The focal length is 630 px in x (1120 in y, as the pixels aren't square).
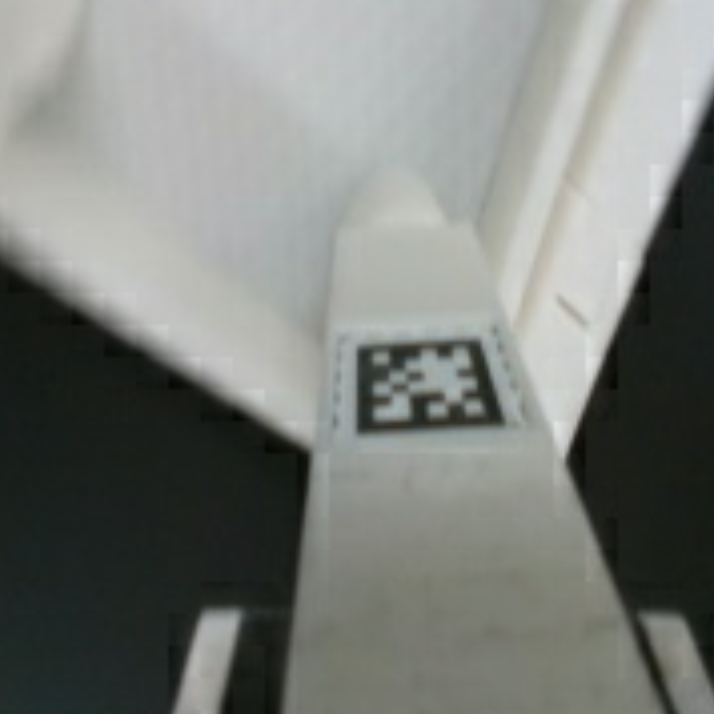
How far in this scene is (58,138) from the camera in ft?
0.548

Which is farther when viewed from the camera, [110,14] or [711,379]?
[711,379]

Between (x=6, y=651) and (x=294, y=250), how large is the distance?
0.361 ft

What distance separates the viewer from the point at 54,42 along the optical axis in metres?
0.150

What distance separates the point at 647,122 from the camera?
0.486ft

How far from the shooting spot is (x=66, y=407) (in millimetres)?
183

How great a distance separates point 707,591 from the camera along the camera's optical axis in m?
0.213

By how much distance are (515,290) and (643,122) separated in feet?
0.125

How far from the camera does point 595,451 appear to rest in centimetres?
19.9

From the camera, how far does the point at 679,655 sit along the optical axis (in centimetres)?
8.2

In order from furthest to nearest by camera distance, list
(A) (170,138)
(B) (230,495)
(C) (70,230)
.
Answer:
(B) (230,495) > (A) (170,138) > (C) (70,230)

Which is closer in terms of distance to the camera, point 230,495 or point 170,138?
point 170,138

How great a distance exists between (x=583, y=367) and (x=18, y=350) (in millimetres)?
151

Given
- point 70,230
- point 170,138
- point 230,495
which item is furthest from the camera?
point 230,495

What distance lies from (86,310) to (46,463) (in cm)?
2.9

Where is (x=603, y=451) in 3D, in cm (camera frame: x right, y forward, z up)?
(7.9, 20.0, -1.7)

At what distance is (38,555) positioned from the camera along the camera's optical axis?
0.192m

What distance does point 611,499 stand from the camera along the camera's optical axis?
0.667ft

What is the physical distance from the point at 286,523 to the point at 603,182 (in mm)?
107

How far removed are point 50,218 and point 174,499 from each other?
6.4 centimetres

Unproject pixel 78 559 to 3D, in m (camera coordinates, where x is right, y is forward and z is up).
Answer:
(-0.081, 0.193, -0.033)

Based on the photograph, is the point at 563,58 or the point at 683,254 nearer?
the point at 563,58

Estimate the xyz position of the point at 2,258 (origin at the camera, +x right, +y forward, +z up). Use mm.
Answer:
(-93, 174, 15)
